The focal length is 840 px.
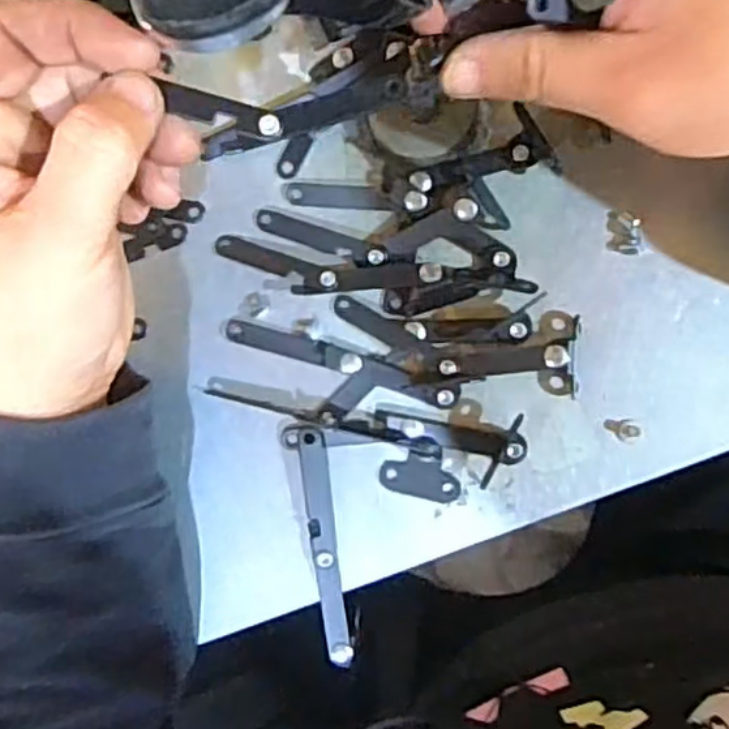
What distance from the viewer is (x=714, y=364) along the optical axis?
0.297 meters

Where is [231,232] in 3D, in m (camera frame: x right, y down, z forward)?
(-0.051, -0.051, 0.318)

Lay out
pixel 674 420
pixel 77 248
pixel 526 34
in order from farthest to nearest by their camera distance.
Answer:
pixel 674 420 → pixel 526 34 → pixel 77 248

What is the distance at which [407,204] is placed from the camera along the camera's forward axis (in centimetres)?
30.6

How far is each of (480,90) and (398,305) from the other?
91 millimetres

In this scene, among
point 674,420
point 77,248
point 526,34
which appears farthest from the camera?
point 674,420

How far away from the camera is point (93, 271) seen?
21.6 centimetres

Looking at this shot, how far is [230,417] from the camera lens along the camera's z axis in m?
0.319

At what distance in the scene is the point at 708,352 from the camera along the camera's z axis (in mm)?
297

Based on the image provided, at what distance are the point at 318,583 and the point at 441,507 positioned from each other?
53mm

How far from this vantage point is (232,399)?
31.9 centimetres

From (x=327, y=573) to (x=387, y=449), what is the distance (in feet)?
0.168

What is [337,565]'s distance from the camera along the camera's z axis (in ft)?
1.035

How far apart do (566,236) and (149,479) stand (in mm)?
169

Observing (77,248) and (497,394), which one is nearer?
(77,248)

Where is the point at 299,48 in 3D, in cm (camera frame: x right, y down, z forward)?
(-2.5, -12.0, 31.4)

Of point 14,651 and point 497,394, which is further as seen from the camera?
point 497,394

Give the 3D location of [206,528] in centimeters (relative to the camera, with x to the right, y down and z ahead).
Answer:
(-6.1, 6.3, 32.3)

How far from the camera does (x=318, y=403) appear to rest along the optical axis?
0.317 metres

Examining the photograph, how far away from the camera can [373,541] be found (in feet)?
1.031

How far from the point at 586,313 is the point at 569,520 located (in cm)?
32.4

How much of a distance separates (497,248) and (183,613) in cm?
17.4

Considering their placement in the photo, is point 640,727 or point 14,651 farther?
point 640,727
